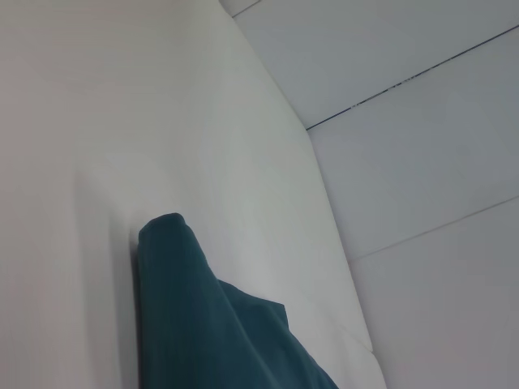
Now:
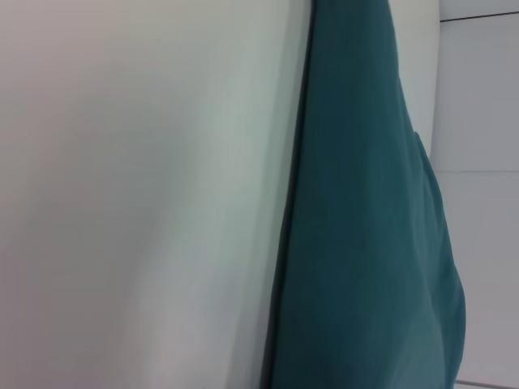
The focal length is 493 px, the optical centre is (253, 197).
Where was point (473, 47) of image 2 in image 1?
[341, 142]
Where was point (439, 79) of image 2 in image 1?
[325, 178]
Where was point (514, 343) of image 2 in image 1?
out of view
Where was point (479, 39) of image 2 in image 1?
[343, 134]
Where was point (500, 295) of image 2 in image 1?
[448, 356]
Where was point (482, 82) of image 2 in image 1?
[360, 169]
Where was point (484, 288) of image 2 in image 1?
[433, 355]
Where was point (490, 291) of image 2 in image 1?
[439, 356]
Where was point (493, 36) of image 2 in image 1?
[353, 128]
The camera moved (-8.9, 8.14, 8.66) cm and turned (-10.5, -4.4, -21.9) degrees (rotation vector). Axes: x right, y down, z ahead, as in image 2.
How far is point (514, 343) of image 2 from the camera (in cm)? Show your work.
In image 1: out of view, so can't triangulate
Depth ≈ 75.0 cm
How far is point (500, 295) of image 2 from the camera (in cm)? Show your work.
In image 1: (448, 356)
Lens distortion: small
With the camera's turn undone = (448, 356) rotated by (10.5, 4.4, 21.9) degrees = (425, 331)
Disparity in x = 425 - 500 = -75 px
Pixels from centre = 425 - 253 = 172 px
Depth = (focal length · move right - pixels from centre · move ahead) / disparity = (493 · (-8.9) - 172 · 8.66) / (-75) = (-4387.7 - 1489.52) / (-75) = -5877.22 / (-75) = 78.4 cm
